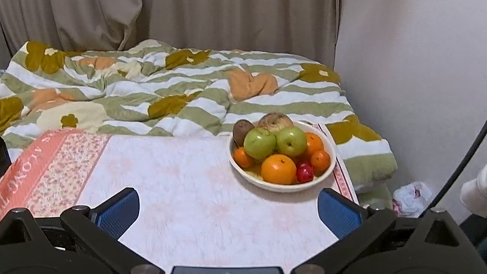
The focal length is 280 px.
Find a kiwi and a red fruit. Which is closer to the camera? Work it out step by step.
Kiwi: pixel (242, 126), depth ≈ 49.7 cm
Red fruit: pixel (304, 173), depth ≈ 43.0 cm
Compare the depths: 43.0 < 49.7
Closer to the camera: red fruit
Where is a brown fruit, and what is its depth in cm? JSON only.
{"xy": [275, 122], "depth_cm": 50.9}
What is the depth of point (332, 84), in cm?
114.4
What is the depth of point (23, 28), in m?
1.397
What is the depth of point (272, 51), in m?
1.652
